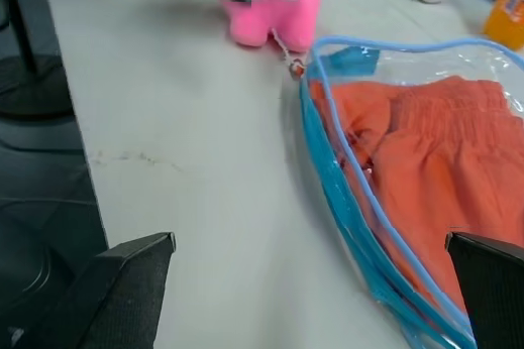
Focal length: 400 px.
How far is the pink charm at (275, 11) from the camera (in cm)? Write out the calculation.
Real size: about 8.2 cm
Opposite edges: (225, 11), (318, 11)
Size in pixels = 318 - 225 = 93 px
Distance = focal length * real size / size in pixels = 400 * 8.2 / 93 = 35.3 cm
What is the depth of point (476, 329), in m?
0.09
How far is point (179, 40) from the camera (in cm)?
35.3
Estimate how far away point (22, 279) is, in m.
0.37
